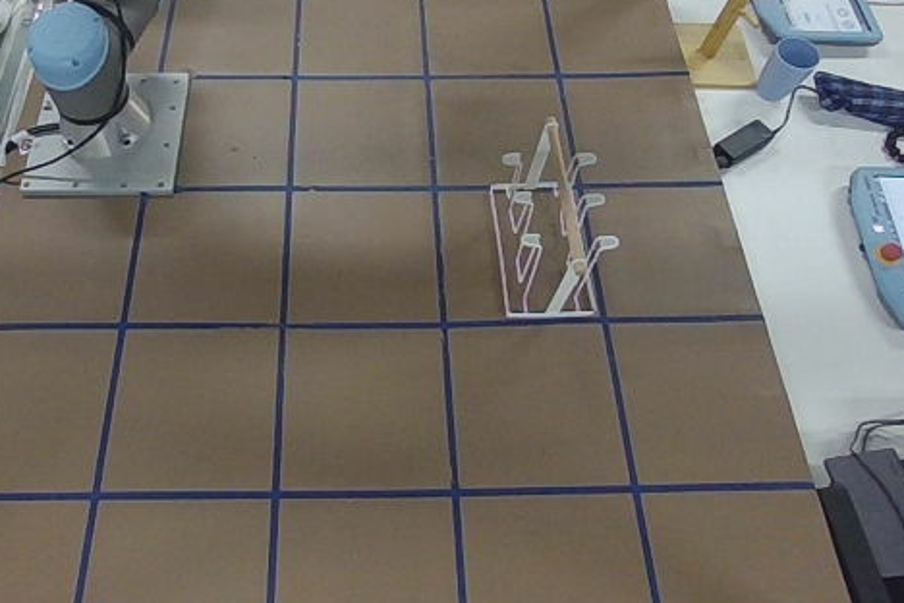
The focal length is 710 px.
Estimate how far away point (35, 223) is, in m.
1.15
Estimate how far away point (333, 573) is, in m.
0.90
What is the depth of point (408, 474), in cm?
95.7
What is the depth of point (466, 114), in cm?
125.8
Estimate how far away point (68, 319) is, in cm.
106.6
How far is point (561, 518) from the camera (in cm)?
92.9
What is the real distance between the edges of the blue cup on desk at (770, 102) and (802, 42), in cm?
11.8
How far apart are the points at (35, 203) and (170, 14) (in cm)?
46.3
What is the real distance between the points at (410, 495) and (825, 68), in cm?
116.6
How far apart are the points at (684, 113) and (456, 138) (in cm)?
41.1
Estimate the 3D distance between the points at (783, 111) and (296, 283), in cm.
98.7
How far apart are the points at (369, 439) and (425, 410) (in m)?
0.09
